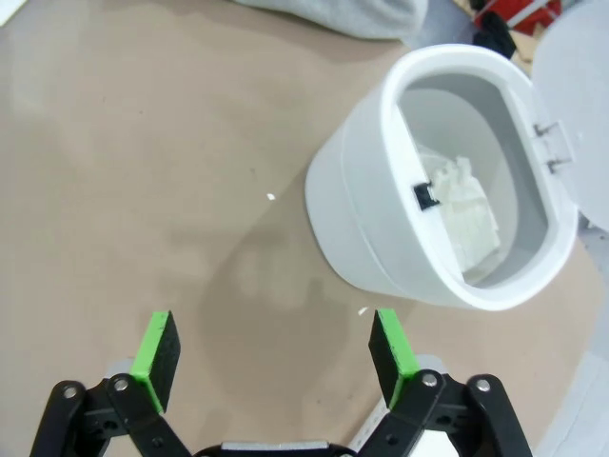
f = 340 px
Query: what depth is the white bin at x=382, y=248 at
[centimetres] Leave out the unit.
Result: 17.0
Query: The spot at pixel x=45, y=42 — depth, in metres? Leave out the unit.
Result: 0.216
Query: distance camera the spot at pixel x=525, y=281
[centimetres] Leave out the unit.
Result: 15.2
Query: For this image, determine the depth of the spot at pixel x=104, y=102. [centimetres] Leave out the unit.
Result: 23.0
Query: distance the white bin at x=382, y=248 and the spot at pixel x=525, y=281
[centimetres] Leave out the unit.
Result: 7.9
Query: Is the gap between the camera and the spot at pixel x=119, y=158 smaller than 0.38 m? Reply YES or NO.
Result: YES
